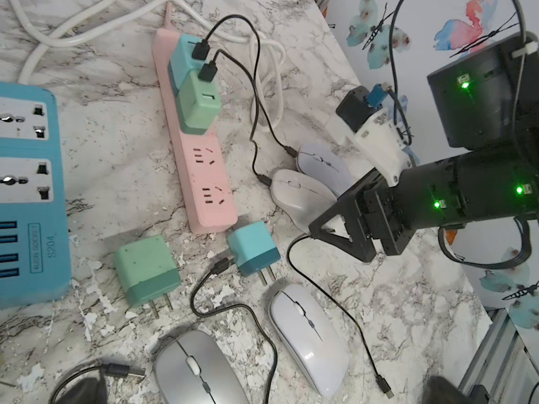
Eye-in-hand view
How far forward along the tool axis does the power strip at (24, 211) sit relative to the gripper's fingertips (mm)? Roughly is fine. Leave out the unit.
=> 139
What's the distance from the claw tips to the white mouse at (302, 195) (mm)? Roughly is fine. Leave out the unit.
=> 318
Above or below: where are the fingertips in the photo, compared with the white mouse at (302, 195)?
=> below
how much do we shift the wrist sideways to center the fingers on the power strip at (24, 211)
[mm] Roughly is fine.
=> left by 164
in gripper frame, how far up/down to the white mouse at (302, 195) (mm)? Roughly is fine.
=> down by 83
